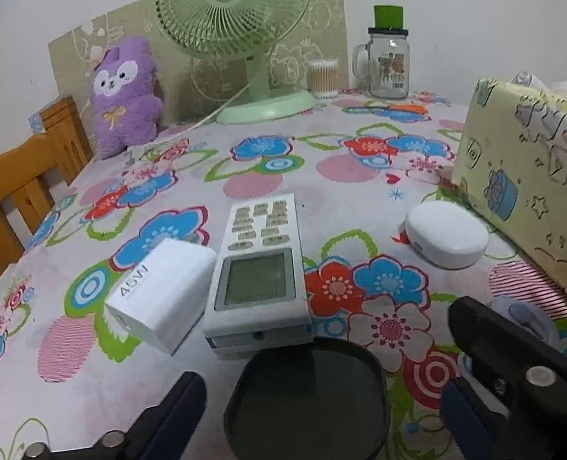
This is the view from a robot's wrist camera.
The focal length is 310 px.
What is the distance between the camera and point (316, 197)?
241 mm
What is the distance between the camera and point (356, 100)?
518 mm
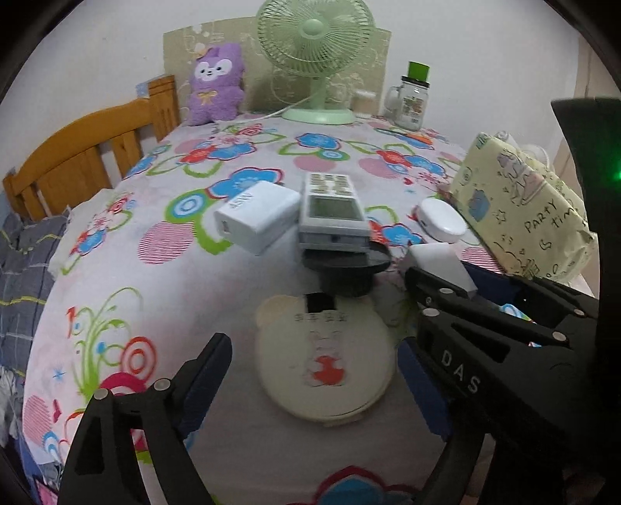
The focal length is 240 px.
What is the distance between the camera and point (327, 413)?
104 mm
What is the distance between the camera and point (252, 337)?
130 mm
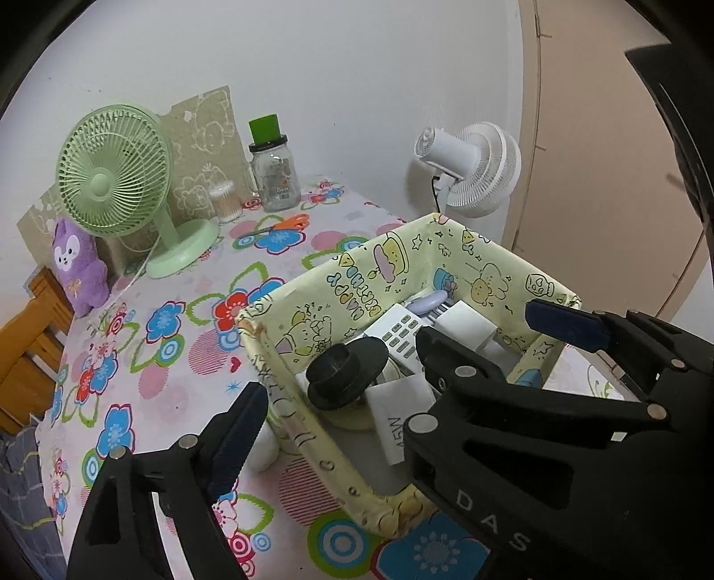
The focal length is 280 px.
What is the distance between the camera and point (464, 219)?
1015 mm
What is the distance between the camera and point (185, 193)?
468 mm
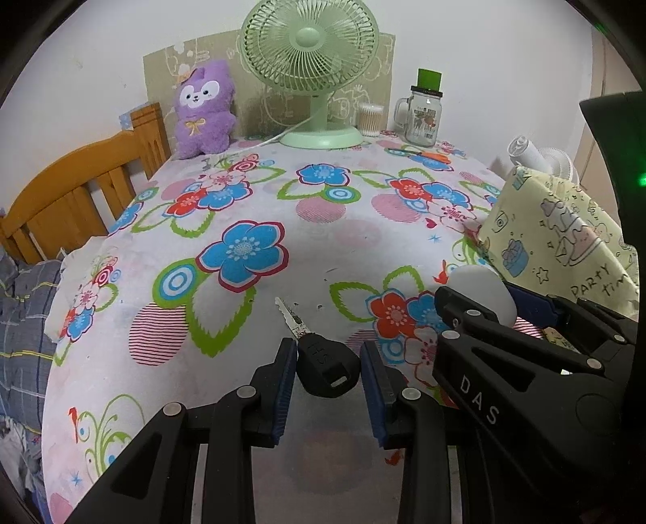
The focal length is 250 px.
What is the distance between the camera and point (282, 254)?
210 mm
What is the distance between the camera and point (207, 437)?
61 mm
